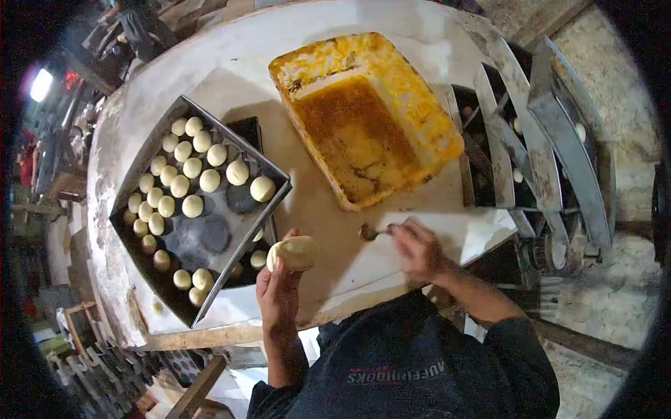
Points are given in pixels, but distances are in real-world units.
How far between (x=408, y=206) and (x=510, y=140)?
0.311 m

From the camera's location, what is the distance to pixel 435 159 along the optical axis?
46.5 cm

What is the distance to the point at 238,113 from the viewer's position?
1.624ft

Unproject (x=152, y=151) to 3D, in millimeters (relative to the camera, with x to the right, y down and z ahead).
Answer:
(-511, -170, 400)

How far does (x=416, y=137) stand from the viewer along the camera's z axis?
49.8 centimetres

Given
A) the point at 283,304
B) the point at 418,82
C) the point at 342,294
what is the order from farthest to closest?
the point at 342,294
the point at 418,82
the point at 283,304

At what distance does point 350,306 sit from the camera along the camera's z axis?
0.510m

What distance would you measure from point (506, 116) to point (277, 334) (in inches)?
26.63

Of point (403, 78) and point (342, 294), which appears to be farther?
point (342, 294)

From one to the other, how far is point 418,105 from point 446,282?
381 mm

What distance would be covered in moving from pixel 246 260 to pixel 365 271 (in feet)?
0.957

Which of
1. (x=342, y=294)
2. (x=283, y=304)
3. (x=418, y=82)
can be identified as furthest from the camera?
(x=342, y=294)

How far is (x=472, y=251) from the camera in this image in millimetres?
553

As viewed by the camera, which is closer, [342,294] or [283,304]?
[283,304]

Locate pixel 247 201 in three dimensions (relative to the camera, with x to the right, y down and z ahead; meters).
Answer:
(-0.205, -0.026, 0.445)

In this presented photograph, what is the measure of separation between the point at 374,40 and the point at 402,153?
1.016 feet

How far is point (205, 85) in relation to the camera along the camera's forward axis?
1.769 ft

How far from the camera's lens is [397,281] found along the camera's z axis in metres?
0.528

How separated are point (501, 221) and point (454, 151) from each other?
0.336 meters

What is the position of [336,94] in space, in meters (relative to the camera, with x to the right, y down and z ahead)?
(-0.010, -0.330, 0.529)

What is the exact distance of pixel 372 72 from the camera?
0.497 m

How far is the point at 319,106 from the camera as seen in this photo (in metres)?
0.526
